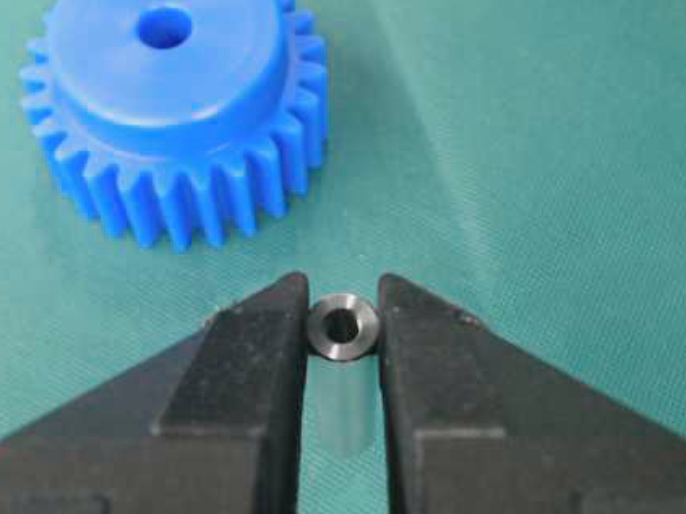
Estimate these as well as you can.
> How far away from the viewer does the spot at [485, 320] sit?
Somewhere near 27.1 centimeters.
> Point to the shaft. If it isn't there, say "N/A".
[347, 325]
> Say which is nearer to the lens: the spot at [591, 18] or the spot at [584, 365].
The spot at [584, 365] is nearer the lens.
